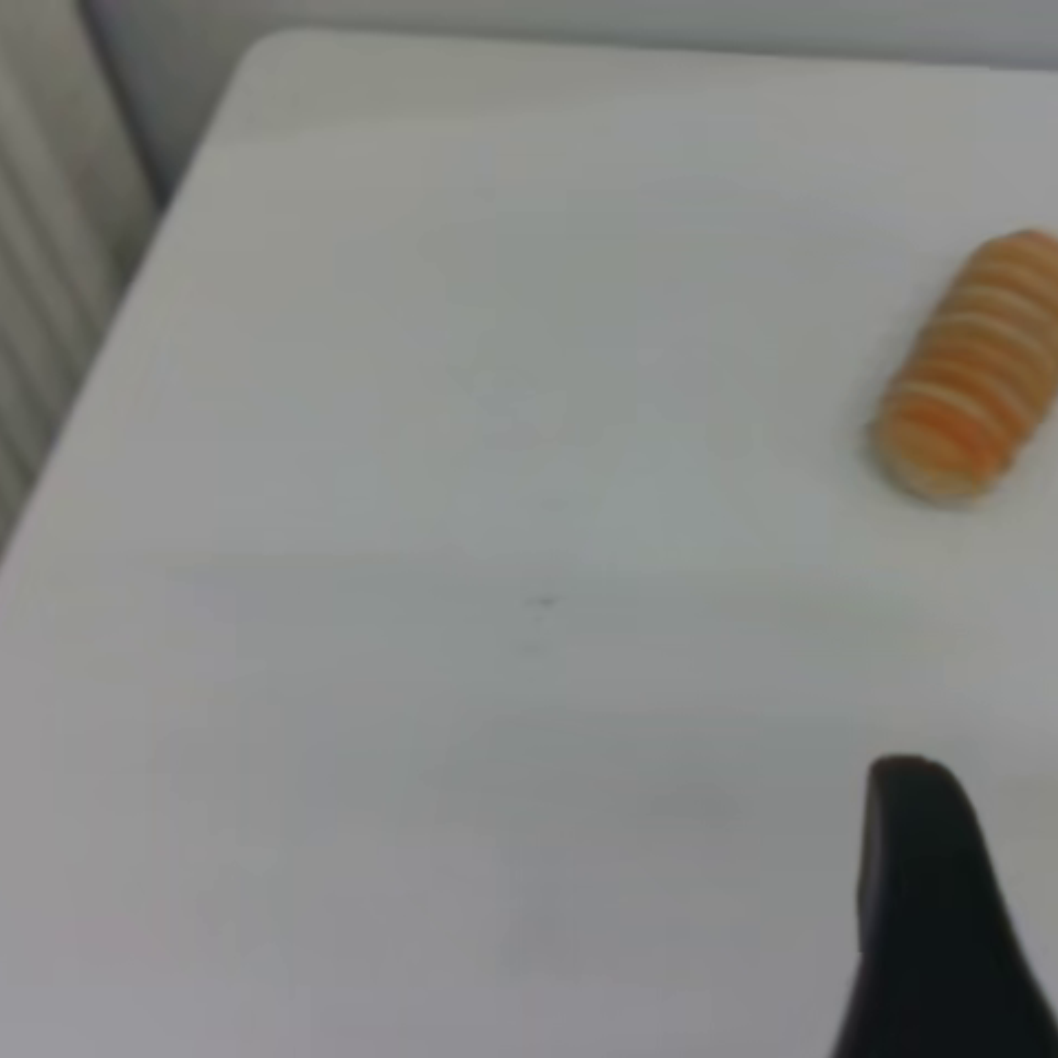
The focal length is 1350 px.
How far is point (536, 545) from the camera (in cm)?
55.6
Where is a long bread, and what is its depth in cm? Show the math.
Position in the image: (988, 364)
Opposite edges: (922, 326), (1050, 408)
Span in the image = √((1050 - 922)² + (408 - 326)²) = 152 px
Physical span ≈ 6.5 cm
Depth = focal length × physical span / span in the image = 1350 × 6.5 / 152 = 57.7 cm
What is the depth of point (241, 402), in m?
0.60
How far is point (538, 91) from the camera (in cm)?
72.4
